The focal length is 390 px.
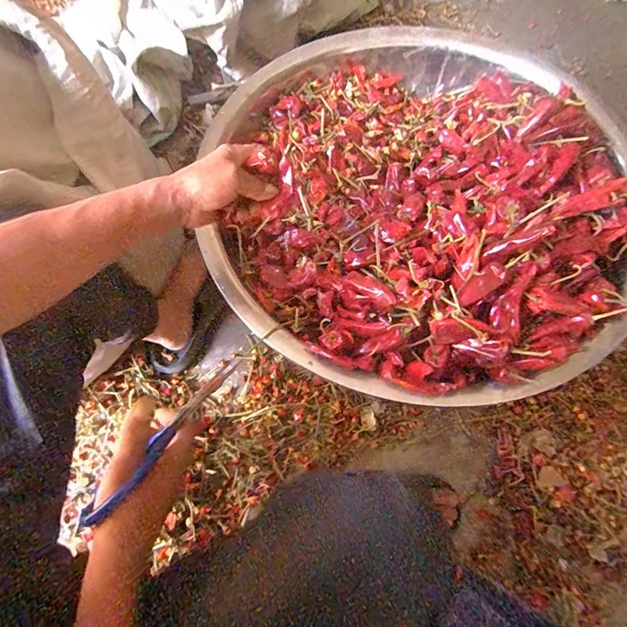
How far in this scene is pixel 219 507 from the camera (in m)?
0.696

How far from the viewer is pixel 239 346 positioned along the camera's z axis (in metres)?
0.821

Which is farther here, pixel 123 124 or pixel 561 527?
pixel 561 527

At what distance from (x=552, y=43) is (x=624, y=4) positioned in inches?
11.22

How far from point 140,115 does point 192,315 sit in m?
0.563

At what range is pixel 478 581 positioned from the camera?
0.667m

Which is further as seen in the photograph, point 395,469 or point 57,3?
point 57,3

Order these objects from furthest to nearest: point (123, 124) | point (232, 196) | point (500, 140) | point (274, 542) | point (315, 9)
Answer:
1. point (315, 9)
2. point (274, 542)
3. point (500, 140)
4. point (123, 124)
5. point (232, 196)

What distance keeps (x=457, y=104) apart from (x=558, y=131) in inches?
8.76

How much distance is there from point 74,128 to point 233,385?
52.0 centimetres

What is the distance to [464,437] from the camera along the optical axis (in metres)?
0.756

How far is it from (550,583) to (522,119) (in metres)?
0.747

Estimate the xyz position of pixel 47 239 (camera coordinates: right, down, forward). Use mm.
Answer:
(-233, -65, 328)

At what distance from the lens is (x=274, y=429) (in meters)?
0.751

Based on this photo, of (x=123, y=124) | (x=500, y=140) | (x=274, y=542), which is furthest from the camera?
(x=274, y=542)

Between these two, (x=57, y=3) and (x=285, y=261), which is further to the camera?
(x=57, y=3)

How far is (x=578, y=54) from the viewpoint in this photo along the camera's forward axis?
1125 mm

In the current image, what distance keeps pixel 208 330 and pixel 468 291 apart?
1.756 ft

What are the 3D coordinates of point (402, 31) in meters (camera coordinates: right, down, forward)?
(0.158, -0.509, 0.696)

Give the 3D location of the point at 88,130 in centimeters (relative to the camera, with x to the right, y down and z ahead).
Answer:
(-29.7, -24.1, 49.1)

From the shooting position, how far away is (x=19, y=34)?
42.2cm

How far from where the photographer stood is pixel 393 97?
73.6 cm

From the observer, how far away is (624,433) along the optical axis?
27.22 inches
